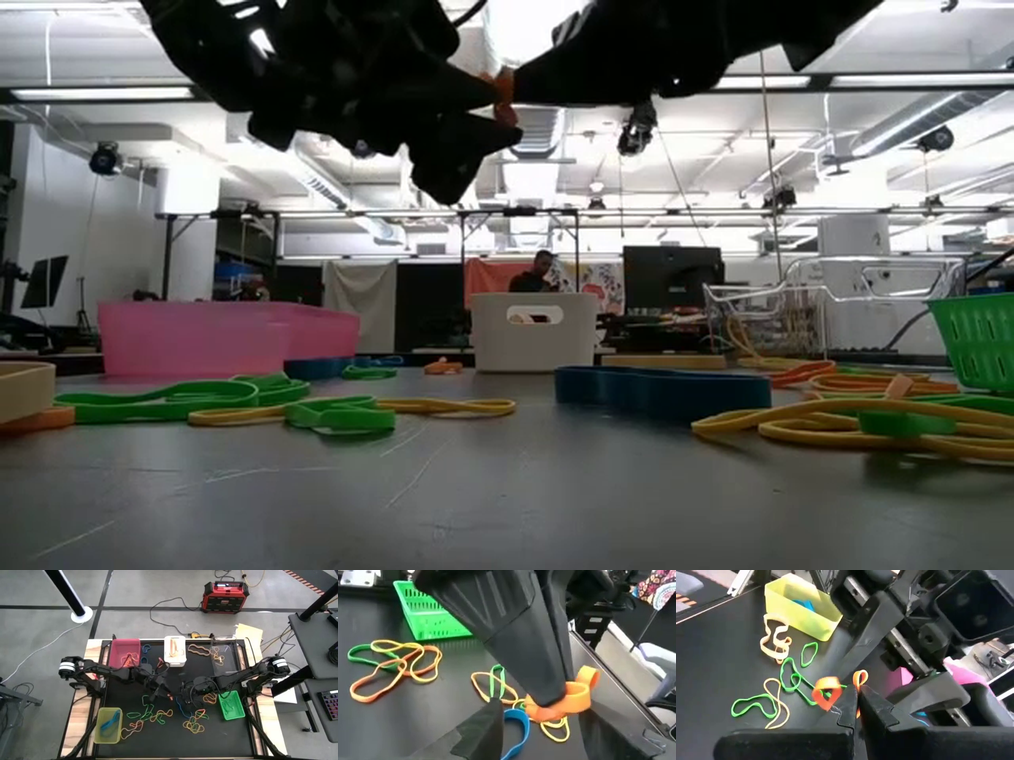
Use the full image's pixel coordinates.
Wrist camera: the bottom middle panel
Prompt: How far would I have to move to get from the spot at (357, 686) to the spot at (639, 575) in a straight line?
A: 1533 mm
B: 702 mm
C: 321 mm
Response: B

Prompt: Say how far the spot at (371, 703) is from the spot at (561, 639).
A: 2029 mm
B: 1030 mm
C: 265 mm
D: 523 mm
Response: C

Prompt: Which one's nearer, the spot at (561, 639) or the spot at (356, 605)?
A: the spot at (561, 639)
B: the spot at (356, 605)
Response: A

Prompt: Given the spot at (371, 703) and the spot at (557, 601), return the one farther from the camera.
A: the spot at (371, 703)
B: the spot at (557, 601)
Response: A

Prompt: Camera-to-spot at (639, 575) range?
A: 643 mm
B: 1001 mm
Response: A

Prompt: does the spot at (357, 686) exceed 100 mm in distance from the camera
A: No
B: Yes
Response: B

